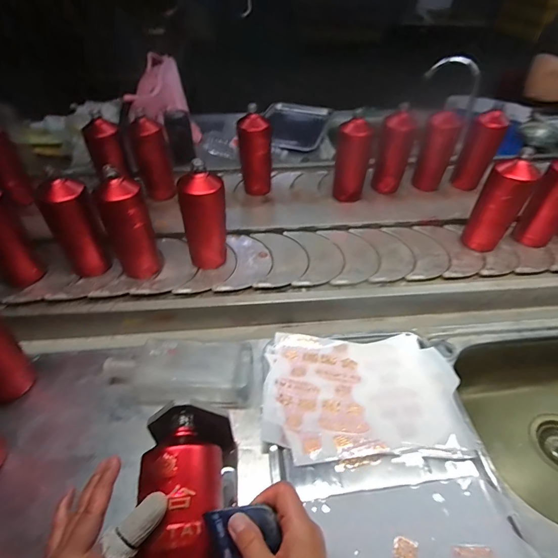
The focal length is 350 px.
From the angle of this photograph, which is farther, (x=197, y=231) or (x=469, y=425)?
(x=197, y=231)

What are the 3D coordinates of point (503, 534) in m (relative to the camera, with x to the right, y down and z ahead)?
(0.258, 0.293, 0.400)

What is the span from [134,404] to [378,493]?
36.1 cm

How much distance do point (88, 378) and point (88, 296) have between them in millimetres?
157

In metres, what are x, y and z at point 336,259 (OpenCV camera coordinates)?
(0.123, -0.042, 0.746)

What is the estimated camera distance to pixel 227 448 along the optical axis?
18.09 inches

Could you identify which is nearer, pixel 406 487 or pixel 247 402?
pixel 406 487

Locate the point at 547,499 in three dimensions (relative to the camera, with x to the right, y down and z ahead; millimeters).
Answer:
(467, 383, 606)

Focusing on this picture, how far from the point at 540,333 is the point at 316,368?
1.347 feet

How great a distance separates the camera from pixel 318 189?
3.123 feet

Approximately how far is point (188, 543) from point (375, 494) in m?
0.246

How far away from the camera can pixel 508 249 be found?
76.9 cm

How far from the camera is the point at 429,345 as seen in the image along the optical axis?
1.928ft

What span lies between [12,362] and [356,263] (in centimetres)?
63.9

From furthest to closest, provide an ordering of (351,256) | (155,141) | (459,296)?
(155,141) → (351,256) → (459,296)

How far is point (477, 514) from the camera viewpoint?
41.6cm

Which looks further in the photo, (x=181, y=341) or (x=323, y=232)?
(x=323, y=232)

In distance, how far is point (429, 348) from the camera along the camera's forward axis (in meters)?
0.584

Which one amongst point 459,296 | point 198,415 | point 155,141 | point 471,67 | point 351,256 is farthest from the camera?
point 471,67

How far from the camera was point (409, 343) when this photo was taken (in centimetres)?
59.5

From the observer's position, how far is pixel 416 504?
431 millimetres

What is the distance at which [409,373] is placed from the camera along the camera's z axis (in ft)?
1.825

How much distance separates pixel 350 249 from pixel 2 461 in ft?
2.226
